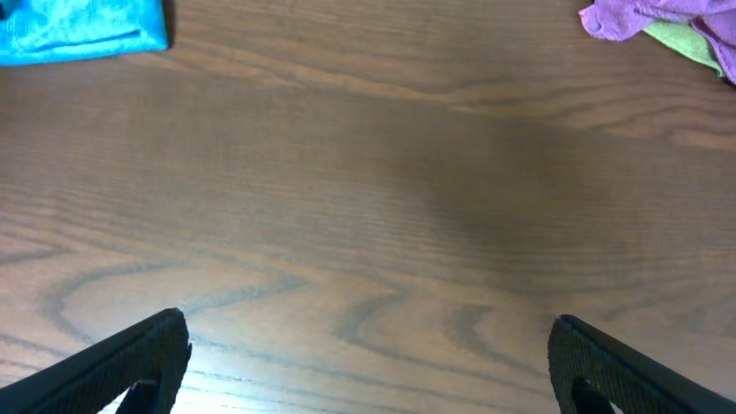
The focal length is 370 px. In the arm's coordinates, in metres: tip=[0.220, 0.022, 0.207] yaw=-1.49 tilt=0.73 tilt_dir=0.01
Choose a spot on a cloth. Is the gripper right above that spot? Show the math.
Cloth: at (54, 30)
Spot straight below the gripper: (348, 326)
Gap right in the image: about -0.268 m
Gap up in the image: about 0.251 m
Image right, in the arm's axes = (cos(yaw), sin(yaw)) = (cos(-1.49), sin(-1.49)) = (0.081, -0.997)
Image up, in the arm's axes = (-sin(yaw), cos(yaw)) = (0.997, 0.081)
Move = gap right * image right + gap up * image up = -0.268 * (0.081, -0.997) + 0.251 * (0.997, 0.081) = (0.229, 0.288) m
Goal = tip + move = (0.220, 0.022) + (0.229, 0.288) = (0.449, 0.310) m
Length of the move = sqrt(0.229^2 + 0.288^2) = 0.368 m
Lined up (within 0.02 m)? 0.368 >= 0.02, so no
